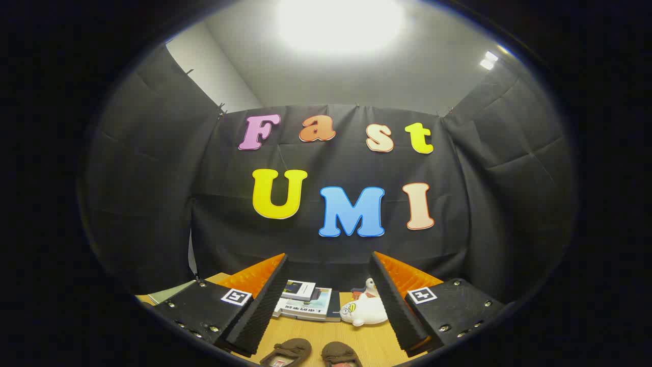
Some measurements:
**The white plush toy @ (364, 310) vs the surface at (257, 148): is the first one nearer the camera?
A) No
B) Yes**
B

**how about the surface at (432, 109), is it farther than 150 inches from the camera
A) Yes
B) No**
B

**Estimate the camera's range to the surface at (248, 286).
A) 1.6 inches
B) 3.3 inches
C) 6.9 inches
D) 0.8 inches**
B

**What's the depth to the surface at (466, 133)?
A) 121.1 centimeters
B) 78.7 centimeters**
B

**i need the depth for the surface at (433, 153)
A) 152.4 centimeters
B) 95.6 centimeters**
B

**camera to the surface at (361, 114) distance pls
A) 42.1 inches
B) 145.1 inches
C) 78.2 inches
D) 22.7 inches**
A

